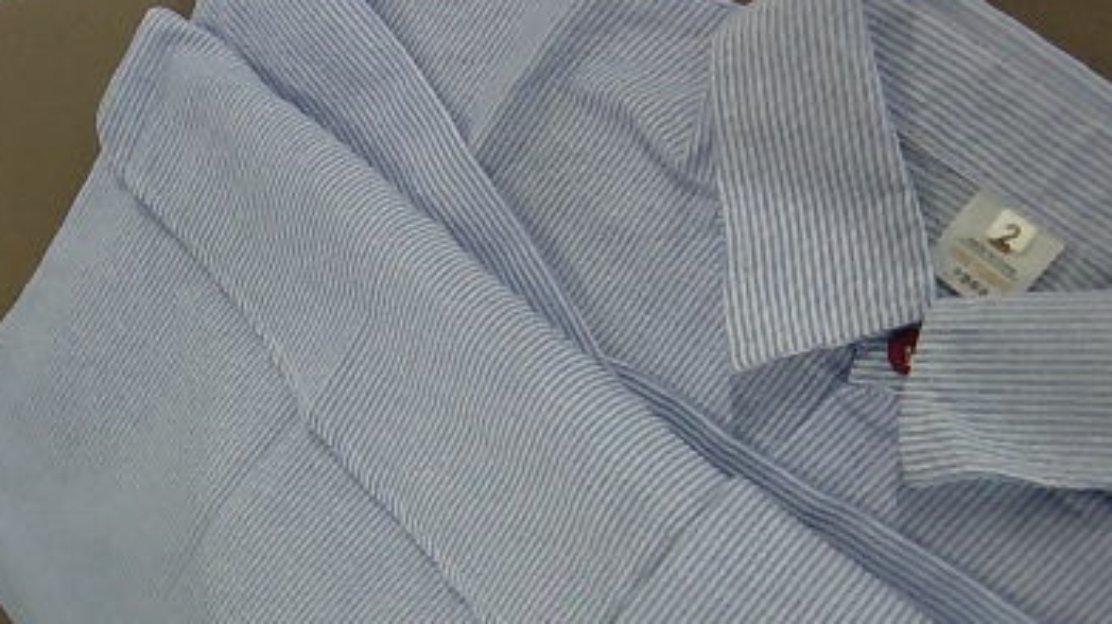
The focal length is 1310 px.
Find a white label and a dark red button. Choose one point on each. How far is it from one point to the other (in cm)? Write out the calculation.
White label: at (994, 251), depth ≈ 33.4 cm
Dark red button: at (906, 336), depth ≈ 34.5 cm
Offset across the image ≈ 2.8 cm
Depth offset = 34.5 - 33.4 = 1.1 cm
Distance = sqrt(offset across the image^2 + depth offset^2) = sqrt(2.8^2 + 1.1^2) = 3.0 cm
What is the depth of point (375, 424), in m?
0.435
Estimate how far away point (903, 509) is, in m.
0.351
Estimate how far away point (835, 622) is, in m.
0.338
